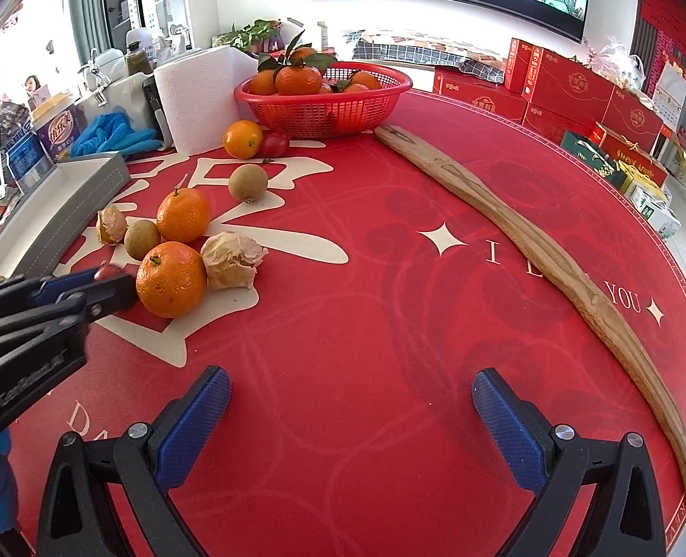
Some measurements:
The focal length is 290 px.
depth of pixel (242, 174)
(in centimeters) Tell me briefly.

Its depth is about 16.7 centimeters.

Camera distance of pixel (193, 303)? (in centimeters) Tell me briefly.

Maybe 12.3 centimeters.

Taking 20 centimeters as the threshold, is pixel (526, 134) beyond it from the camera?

Yes

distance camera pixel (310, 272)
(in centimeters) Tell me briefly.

Looks like 14.5 centimeters.

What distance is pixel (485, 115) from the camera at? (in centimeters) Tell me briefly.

The depth is 30.1 centimeters.

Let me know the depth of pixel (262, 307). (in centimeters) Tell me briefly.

13.3 centimeters.

